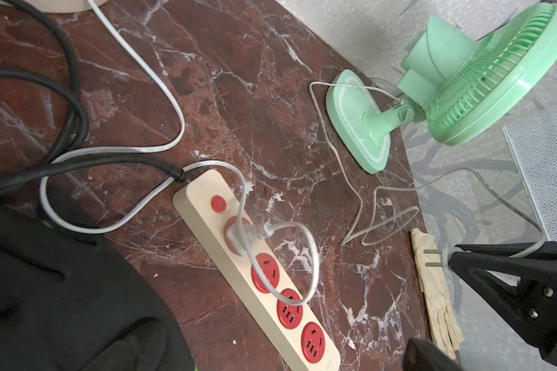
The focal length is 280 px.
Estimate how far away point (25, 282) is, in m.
0.169
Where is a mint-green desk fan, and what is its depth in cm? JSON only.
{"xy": [467, 79], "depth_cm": 42.4}
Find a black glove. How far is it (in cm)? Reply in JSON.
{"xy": [57, 294], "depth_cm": 17.8}
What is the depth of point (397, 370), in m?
0.437
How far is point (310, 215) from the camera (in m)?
0.403
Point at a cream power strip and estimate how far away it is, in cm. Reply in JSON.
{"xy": [207, 202], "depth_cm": 26.0}
